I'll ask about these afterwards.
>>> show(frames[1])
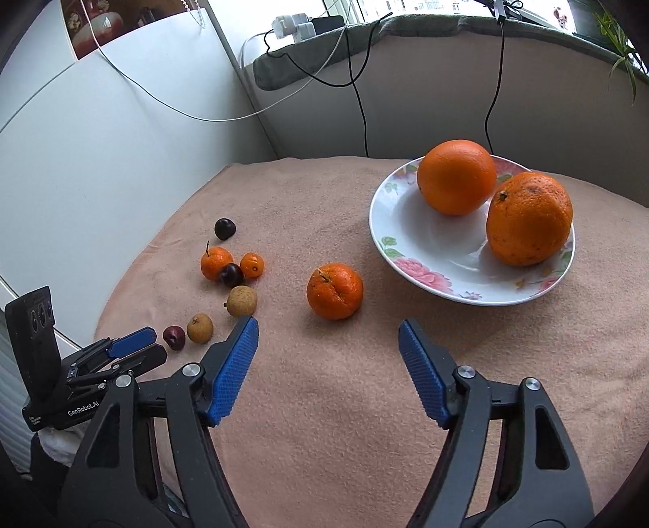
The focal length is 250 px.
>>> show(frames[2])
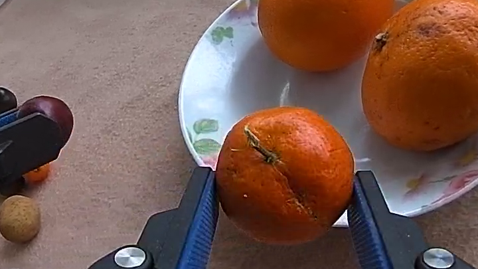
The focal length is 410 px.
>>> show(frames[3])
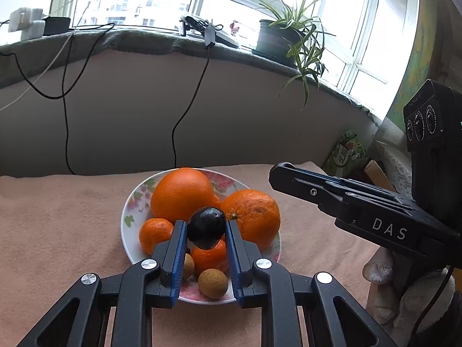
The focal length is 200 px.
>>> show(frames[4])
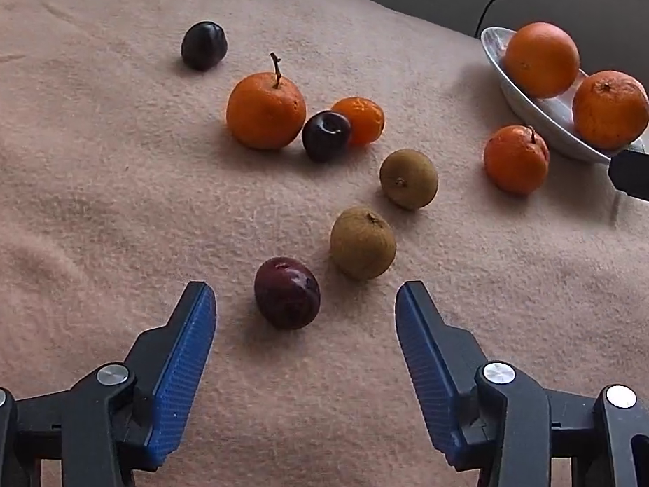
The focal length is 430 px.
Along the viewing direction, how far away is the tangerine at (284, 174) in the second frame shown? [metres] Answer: 0.103 m.
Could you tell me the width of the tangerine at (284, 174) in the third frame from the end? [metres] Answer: 0.038 m.
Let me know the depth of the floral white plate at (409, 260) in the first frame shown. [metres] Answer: 0.170 m.
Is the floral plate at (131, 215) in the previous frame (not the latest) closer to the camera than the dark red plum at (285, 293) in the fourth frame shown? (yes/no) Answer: No.
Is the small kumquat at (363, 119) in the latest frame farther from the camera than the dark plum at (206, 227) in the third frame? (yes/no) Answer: Yes.
